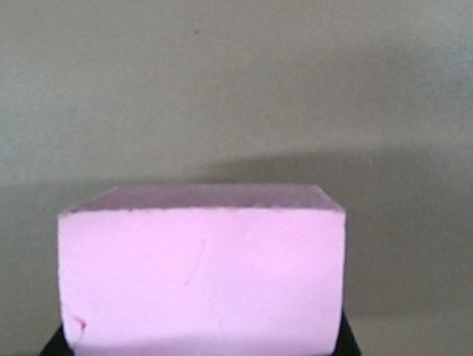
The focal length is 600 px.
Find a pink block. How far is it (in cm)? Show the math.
Pixel: (203, 288)
Opposite edges: (65, 333), (336, 333)
Apparent size = 336 - 65 = 271 px
Real size ~ 5.8 cm
Depth = focal length * real size / apparent size = 600 * 5.8 / 271 = 12.8 cm
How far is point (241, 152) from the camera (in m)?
0.24
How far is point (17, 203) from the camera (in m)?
0.24
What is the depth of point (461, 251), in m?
0.24
